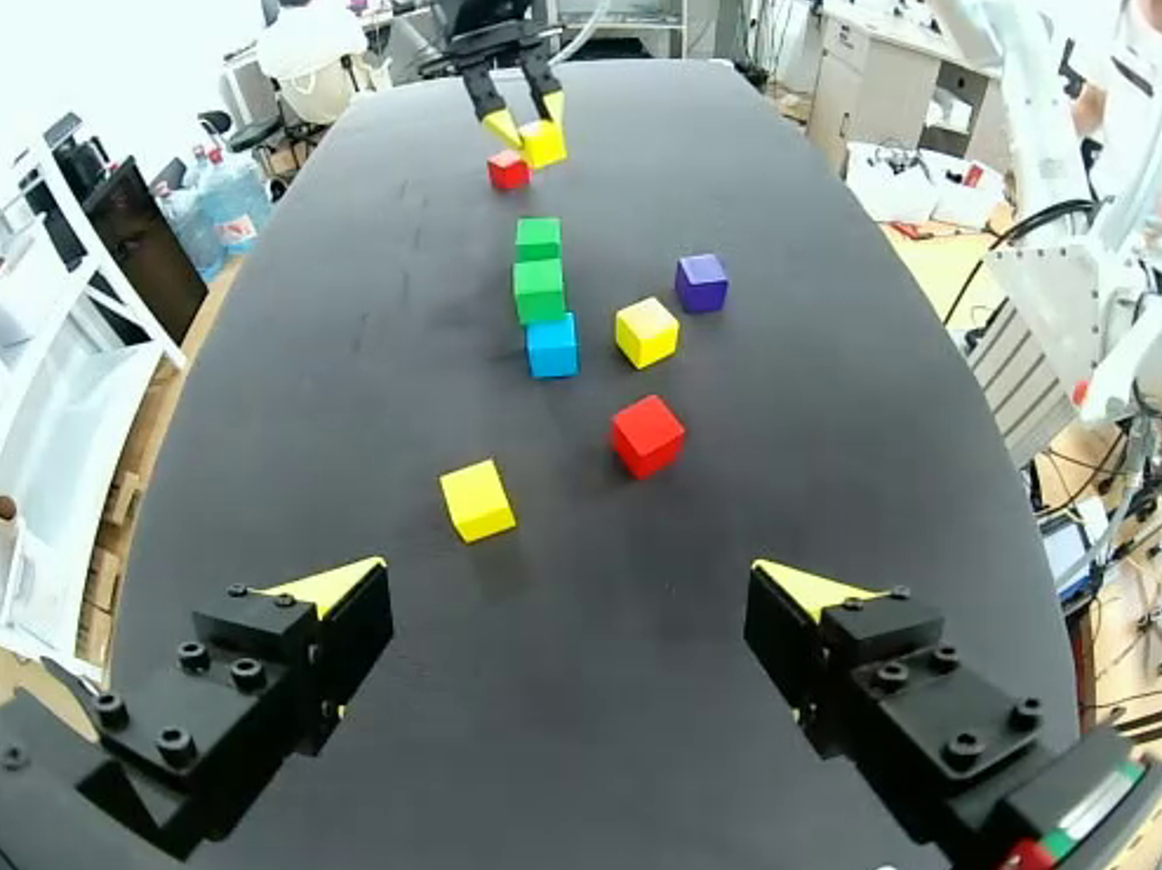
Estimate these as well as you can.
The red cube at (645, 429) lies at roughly 10.6 inches from the camera.
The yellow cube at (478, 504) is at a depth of 9.8 inches.
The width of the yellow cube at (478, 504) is 1.2 inches.
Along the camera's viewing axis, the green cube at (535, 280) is 12.0 inches out.
